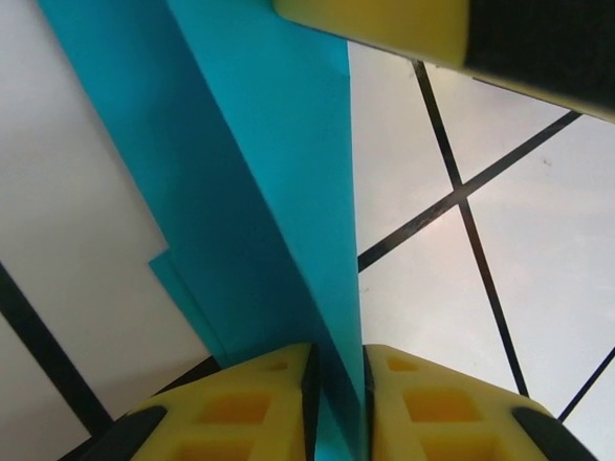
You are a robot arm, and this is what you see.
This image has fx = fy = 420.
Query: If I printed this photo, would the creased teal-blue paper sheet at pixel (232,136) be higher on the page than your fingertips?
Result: yes
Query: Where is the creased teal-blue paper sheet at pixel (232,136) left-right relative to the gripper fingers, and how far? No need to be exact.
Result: 2 cm to the left
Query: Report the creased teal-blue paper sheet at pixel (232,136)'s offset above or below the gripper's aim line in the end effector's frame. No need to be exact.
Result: 5 cm up
